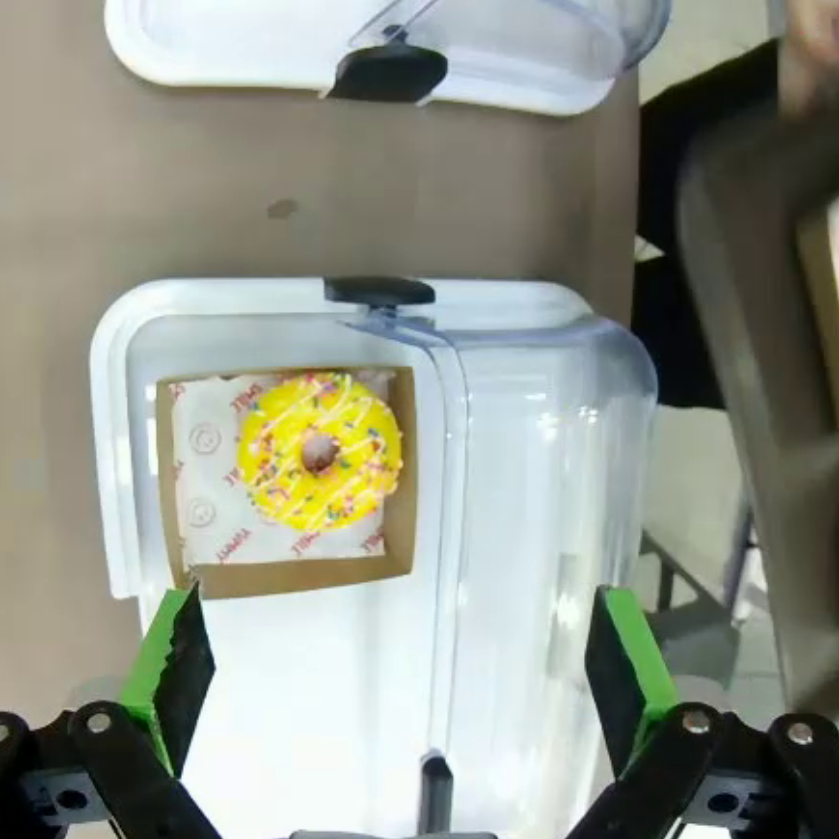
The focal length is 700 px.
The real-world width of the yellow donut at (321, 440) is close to 8.9 cm.
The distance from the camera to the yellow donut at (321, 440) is 38.9 cm.
